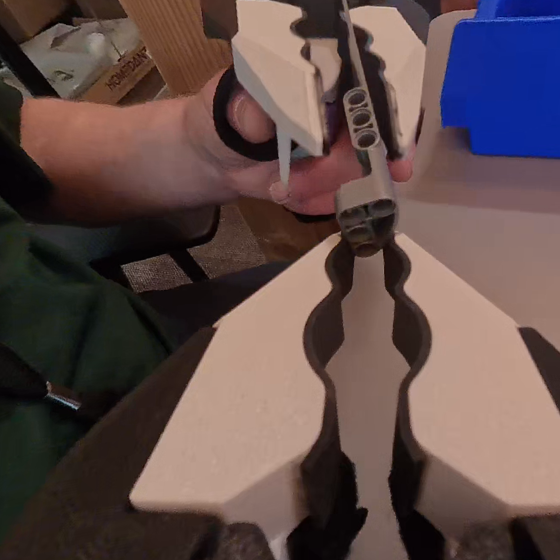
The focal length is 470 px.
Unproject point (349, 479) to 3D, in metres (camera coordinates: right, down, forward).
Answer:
(0.036, 0.095, 0.224)

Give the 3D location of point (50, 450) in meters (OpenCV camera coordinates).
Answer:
(-0.092, 0.072, 0.224)

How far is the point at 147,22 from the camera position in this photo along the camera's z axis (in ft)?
1.715

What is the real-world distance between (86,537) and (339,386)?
20.3cm

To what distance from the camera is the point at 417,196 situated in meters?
0.321

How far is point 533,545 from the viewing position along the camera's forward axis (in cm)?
5.5

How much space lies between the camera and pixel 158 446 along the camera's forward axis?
0.075 meters

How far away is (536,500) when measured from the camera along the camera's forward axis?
0.191ft

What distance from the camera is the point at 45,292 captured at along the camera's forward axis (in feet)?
0.886

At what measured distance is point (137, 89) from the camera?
2.285 metres

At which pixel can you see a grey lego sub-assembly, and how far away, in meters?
[365, 212], 0.116 meters

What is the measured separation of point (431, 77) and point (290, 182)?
24.3 centimetres

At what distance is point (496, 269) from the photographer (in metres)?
0.263
